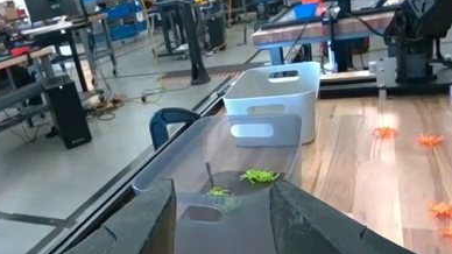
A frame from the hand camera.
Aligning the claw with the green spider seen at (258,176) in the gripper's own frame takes 7.2 centimeters right and 16.1 centimeters down.
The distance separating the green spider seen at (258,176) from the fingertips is 38.4 centimeters.
